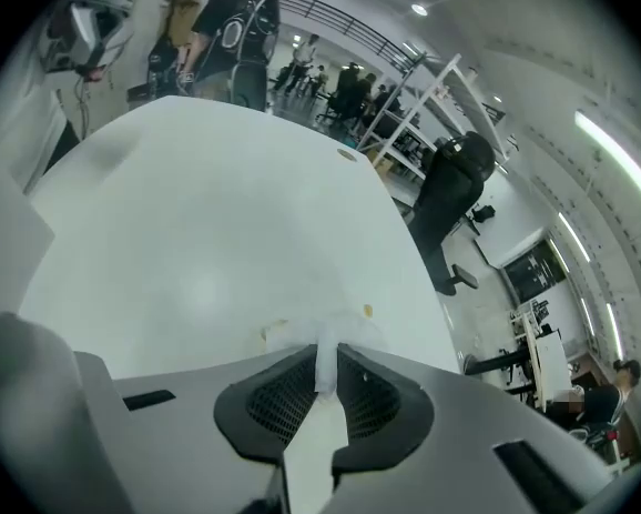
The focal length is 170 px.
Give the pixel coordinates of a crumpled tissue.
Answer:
(297, 335)

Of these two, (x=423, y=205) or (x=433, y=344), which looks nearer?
(x=433, y=344)

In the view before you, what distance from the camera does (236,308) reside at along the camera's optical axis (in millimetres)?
107

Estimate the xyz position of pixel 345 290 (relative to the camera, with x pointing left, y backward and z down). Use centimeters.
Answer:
(-2.3, -15.5, 3.1)

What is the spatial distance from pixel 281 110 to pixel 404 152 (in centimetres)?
198.1

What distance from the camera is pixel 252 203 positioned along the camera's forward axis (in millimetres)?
166

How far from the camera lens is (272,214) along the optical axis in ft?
0.55

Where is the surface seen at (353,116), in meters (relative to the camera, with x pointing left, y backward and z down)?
(-0.575, -2.559, -2.606)

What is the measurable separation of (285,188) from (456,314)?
2.42 metres

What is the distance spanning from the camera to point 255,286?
121 millimetres

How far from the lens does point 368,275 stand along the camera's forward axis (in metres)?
0.18

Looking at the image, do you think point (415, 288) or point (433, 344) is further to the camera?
point (415, 288)

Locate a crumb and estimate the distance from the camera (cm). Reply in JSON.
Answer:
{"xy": [366, 310], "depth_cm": 15.1}

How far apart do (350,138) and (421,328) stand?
3.35 metres

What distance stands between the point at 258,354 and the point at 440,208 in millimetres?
835

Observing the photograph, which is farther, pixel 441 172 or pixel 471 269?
pixel 471 269

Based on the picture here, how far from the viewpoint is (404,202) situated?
2.25 meters

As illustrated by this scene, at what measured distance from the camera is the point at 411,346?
148 millimetres

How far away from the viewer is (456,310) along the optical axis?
172.7cm
